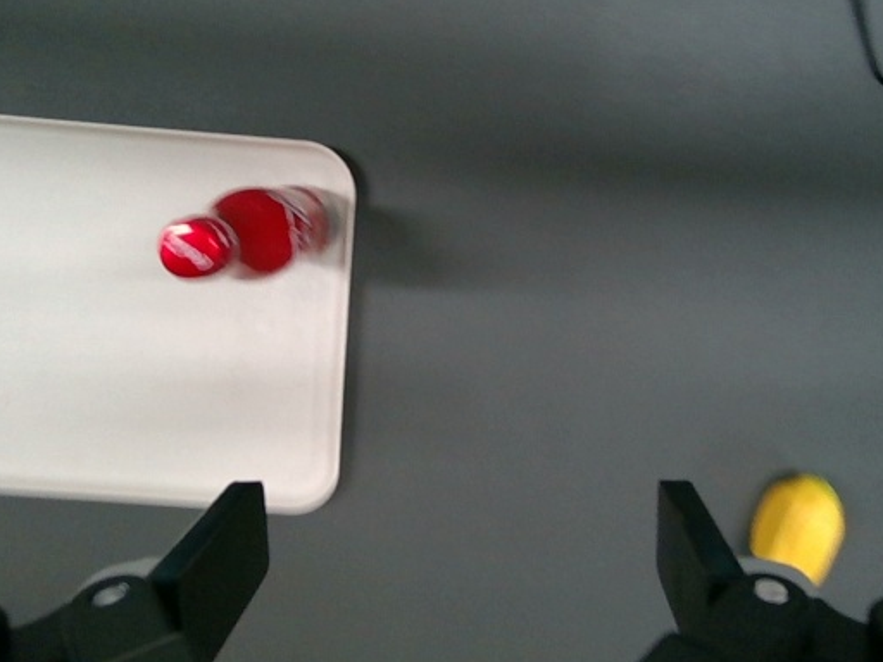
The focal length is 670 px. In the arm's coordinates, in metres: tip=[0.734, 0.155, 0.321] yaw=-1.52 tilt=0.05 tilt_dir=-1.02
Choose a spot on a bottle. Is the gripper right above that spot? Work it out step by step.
Bottle: pixel (247, 235)
Where the gripper would land: (464, 293)
Gap right in the image ≈ -0.105 m
Gap up in the image ≈ 0.052 m
Image right, in the arm's axes = (cos(yaw), sin(yaw)) = (cos(-1.52), sin(-1.52)) = (0.051, -0.999)
Image up, in the arm's axes = (-sin(yaw), cos(yaw)) = (0.999, 0.051)
Move = gap right × image right + gap up × image up = -0.105 × (0.051, -0.999) + 0.052 × (0.999, 0.051) = (0.047, 0.108) m
New position = tip + move = (0.734, 0.155) + (0.047, 0.108) = (0.781, 0.263) m
Length of the move = √(0.047² + 0.108²) = 0.118 m
Lined up (within 0.02 m)? 0.118 ≥ 0.02, so no
